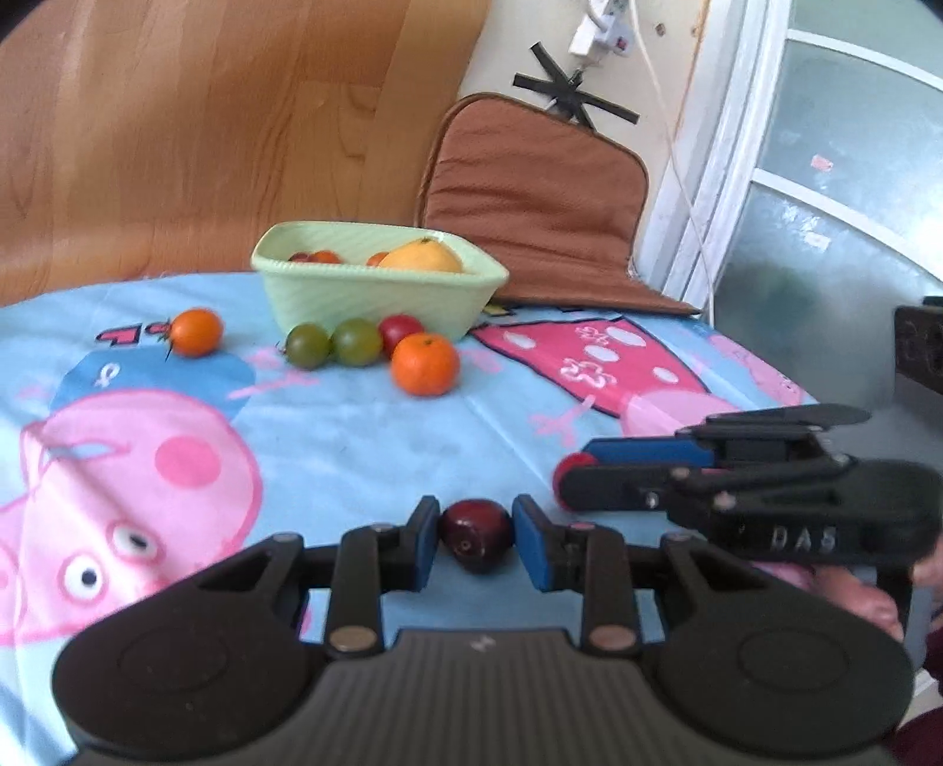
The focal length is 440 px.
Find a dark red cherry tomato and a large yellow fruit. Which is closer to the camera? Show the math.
Dark red cherry tomato: pixel (476, 535), depth ≈ 14.5 cm
Large yellow fruit: pixel (422, 257), depth ≈ 28.7 cm
Compare the depths: 14.5 < 28.7
Closer: dark red cherry tomato
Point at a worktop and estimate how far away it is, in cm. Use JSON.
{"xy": [366, 436], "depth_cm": 20.5}
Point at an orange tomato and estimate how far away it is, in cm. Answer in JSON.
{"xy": [196, 332], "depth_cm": 21.7}
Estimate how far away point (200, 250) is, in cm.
37.0
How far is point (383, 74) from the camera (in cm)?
35.6
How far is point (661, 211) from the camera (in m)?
0.673
